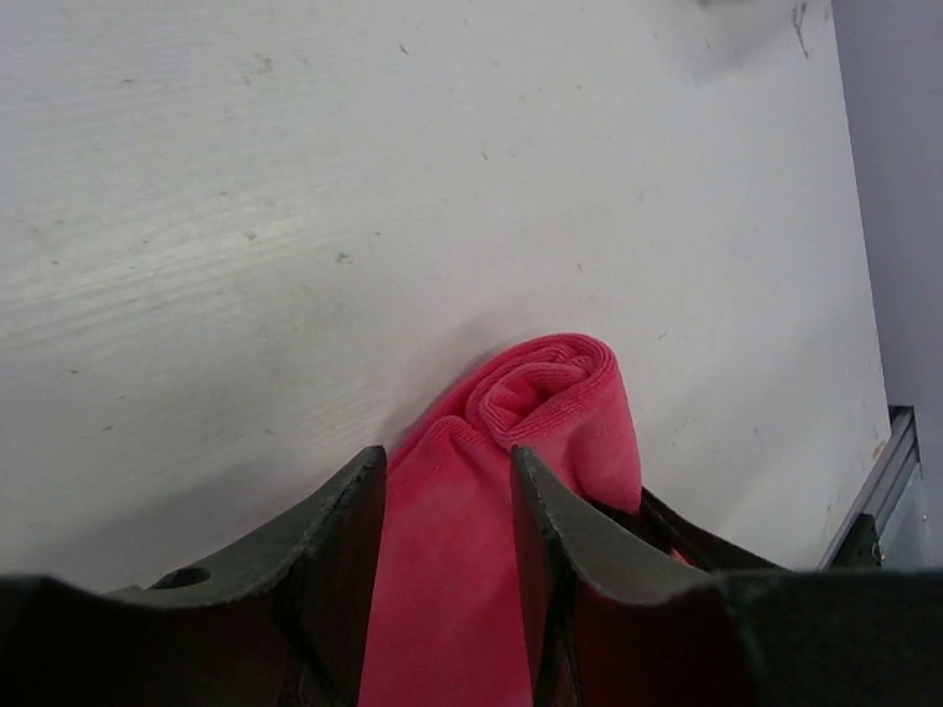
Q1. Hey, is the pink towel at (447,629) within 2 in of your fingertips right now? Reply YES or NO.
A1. NO

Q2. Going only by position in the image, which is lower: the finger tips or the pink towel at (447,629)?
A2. the pink towel at (447,629)

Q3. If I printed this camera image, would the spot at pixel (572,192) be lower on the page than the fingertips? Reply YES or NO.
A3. NO

